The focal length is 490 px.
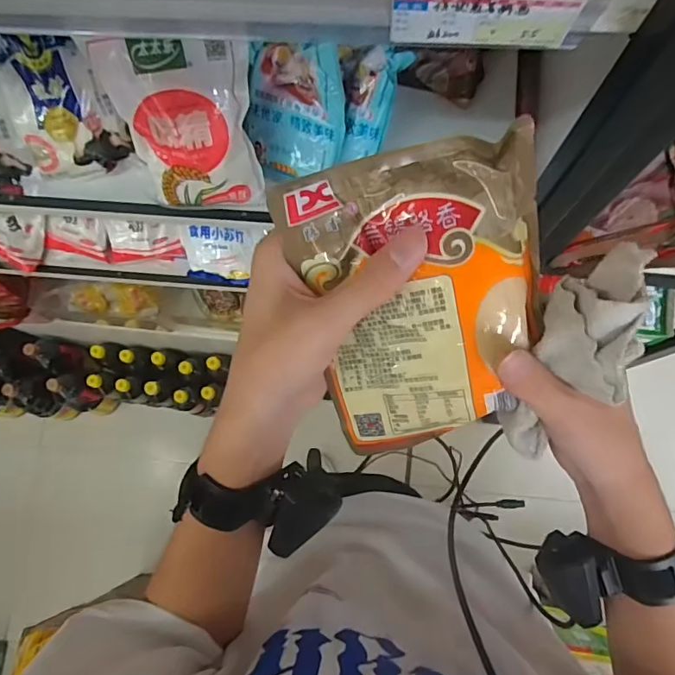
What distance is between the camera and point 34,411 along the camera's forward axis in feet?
4.71

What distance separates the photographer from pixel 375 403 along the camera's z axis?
29.5 centimetres

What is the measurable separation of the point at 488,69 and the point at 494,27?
1.177ft

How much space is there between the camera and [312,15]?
1.083 feet

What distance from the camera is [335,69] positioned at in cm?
50.9

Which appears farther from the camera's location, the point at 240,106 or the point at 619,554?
the point at 240,106

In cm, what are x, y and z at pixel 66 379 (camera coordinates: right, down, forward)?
(-75.2, 12.2, 137.2)

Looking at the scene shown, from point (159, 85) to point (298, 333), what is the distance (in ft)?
1.25

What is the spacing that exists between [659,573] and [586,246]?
0.36m

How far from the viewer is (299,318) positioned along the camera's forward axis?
0.25 metres

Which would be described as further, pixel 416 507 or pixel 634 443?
pixel 416 507

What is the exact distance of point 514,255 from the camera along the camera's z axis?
24.7 centimetres

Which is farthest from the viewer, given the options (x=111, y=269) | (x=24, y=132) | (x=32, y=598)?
(x=32, y=598)

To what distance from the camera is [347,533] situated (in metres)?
0.48

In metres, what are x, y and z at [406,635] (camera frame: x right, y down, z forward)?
(0.049, 0.213, 0.334)

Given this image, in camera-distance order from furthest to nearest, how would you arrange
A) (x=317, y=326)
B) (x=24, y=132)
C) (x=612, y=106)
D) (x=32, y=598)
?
(x=32, y=598)
(x=24, y=132)
(x=612, y=106)
(x=317, y=326)

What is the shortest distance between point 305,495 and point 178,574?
0.401 feet

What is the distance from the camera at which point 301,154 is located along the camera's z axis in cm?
58.5

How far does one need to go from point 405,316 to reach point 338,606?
23.0 centimetres

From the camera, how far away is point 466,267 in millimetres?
248

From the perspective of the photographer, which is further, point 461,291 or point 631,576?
point 631,576

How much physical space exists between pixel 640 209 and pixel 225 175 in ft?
1.44

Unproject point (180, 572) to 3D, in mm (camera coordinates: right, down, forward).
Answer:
(-110, 166, 333)
